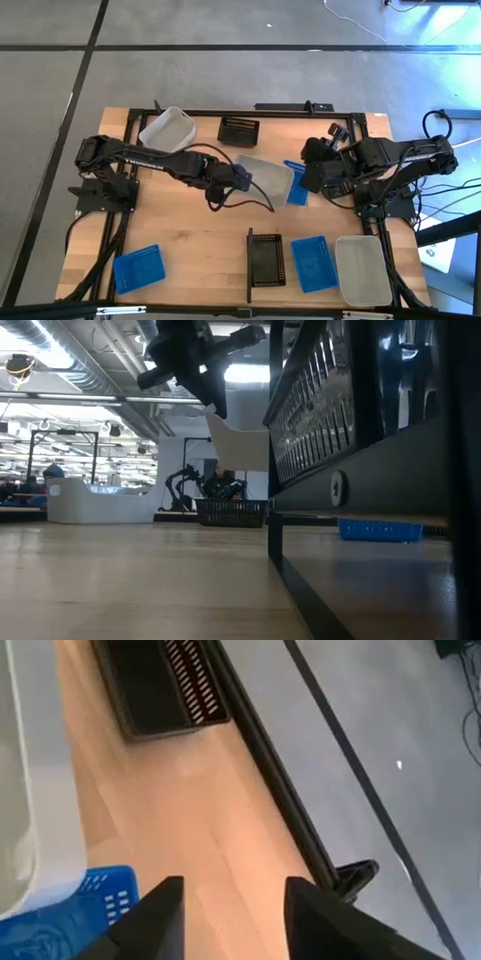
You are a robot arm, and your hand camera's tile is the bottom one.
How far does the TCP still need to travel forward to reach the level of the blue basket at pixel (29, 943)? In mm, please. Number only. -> 206
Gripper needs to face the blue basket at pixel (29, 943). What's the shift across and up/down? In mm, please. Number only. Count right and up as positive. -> -138, -155
